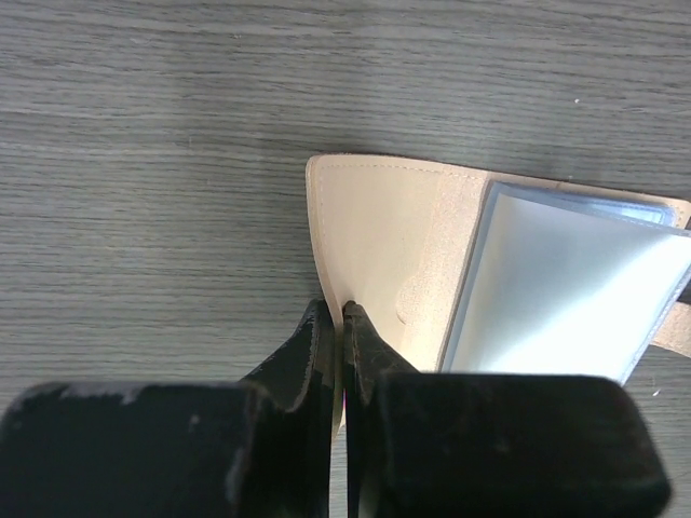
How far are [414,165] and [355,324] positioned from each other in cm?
5.9

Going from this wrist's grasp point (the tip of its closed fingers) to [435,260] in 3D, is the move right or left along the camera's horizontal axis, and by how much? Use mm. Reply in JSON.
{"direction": "right", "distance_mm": 36}

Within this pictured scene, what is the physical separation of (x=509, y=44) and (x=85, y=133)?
135 millimetres

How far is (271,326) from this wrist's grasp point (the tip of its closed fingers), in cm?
2.8

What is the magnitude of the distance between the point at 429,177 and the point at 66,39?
11.6cm

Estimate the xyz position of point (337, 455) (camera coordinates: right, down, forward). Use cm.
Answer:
(-0.4, 8.7, 18.9)

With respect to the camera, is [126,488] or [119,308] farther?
[119,308]

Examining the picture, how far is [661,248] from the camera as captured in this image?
0.456 ft

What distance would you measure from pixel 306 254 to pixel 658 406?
186 mm

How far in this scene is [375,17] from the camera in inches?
4.95

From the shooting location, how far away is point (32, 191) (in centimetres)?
13.3

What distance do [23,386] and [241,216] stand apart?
0.107 m

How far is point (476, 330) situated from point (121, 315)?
0.134 meters

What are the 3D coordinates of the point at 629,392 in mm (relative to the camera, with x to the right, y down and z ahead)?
(132, 61, 195)

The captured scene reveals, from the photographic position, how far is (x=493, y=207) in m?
0.152

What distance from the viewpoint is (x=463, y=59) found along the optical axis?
0.437 feet

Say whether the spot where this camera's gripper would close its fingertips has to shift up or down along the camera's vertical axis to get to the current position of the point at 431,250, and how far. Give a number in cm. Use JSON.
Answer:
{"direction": "up", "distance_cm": 2.2}

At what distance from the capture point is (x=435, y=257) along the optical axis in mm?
157

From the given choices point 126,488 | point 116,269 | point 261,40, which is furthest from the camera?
point 116,269

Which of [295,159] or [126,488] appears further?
[295,159]

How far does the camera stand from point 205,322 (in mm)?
157

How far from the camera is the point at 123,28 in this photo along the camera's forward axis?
119 millimetres

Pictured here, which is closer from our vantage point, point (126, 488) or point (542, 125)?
point (126, 488)

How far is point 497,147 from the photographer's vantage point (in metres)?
0.145

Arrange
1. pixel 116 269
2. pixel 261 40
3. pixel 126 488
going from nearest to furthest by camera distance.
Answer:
1. pixel 126 488
2. pixel 261 40
3. pixel 116 269

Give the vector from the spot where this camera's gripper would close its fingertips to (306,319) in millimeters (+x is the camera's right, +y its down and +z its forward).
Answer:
(-9, 0, -20)

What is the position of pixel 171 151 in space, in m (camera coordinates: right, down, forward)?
(-0.055, -0.035, 0.133)
